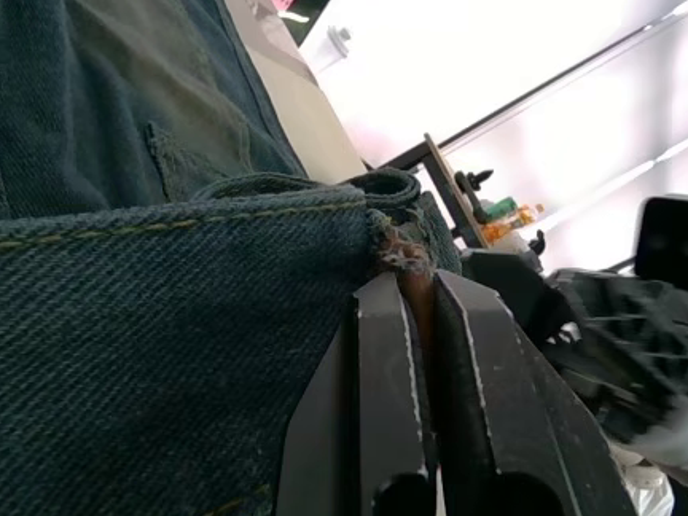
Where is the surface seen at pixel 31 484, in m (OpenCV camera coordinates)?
(-0.042, 0.030, 0.085)

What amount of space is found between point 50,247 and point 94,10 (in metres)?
0.185

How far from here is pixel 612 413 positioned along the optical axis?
10.01 inches

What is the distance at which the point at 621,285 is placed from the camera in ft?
0.848

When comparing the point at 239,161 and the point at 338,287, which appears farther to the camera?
the point at 239,161

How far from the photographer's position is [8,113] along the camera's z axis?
160 millimetres

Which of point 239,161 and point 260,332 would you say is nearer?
point 260,332

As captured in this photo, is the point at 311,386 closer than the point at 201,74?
Yes

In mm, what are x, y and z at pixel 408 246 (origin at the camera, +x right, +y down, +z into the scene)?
(11, -2, 107)

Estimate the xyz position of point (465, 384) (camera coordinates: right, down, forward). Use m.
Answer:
(0.014, 0.014, 0.070)

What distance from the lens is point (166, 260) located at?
0.316ft

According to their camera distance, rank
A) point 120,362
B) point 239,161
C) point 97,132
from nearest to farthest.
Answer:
1. point 120,362
2. point 97,132
3. point 239,161

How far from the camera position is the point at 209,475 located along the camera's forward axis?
0.332 ft

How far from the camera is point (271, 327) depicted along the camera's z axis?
0.107m

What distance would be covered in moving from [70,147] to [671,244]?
0.242 m

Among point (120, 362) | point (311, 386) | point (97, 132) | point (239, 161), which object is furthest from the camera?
point (239, 161)

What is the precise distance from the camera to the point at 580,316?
0.233 metres

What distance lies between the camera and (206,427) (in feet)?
0.335

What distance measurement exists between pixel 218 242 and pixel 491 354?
0.048 m

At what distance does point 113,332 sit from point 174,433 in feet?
0.064

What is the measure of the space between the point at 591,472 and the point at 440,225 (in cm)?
8.0

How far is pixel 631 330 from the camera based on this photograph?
0.808ft

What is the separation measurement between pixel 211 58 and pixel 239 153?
82 mm
